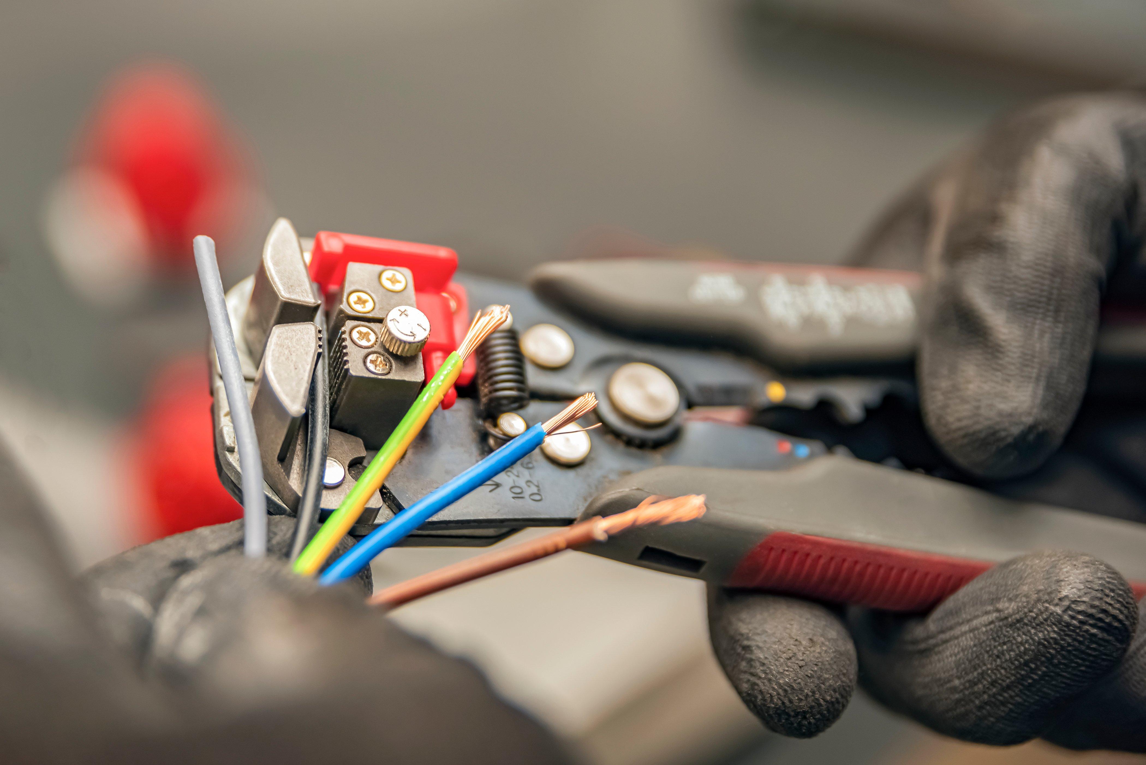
Query: What's the length of the vector from the grey wire at (235, 399) to the blue wire at (431, 507)? Tell me briefly.
Result: Best guess: 1.2in.
Query: Width across the black wire at (313, 453), please. Tell me briefly.
Result: Around 0.1in across.
Query: Find the distance between the black wire at (313, 453) and the green and yellow wire at (396, 445). Tell me briefly.
Result: approx 0.5in
